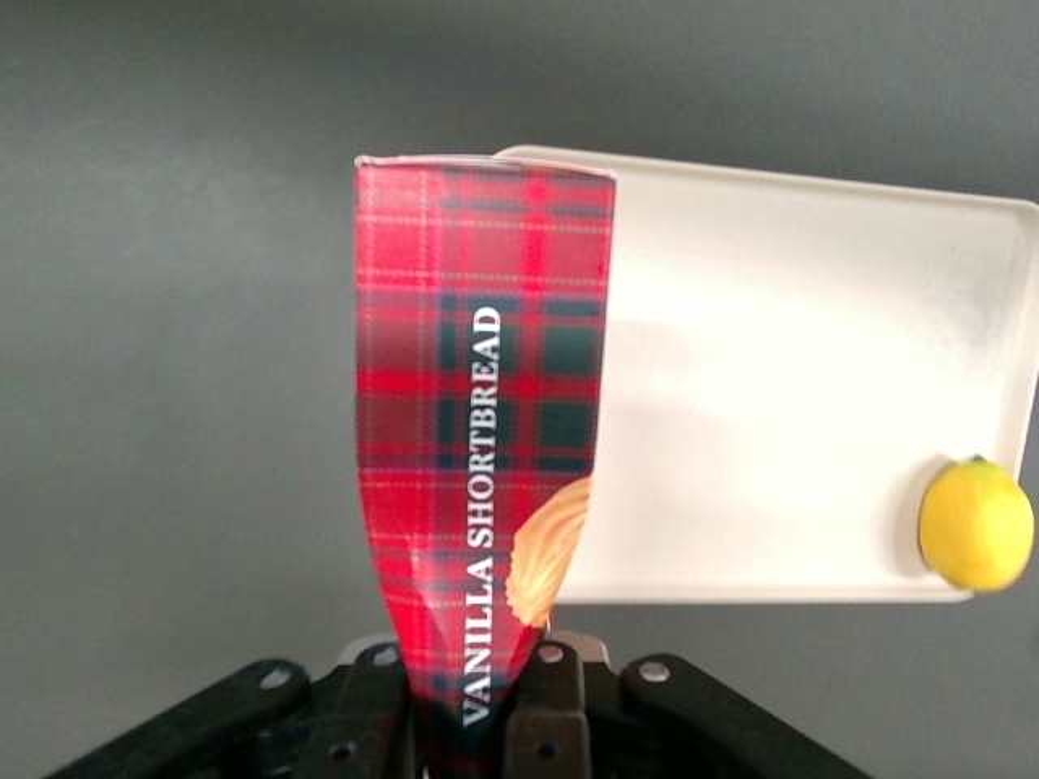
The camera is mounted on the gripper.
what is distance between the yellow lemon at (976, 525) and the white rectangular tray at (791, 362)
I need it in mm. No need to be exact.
152 millimetres
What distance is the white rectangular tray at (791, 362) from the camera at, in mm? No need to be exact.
395 millimetres
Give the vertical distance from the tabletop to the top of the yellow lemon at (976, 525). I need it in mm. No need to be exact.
47 millimetres
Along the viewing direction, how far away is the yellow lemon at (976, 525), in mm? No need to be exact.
389 millimetres
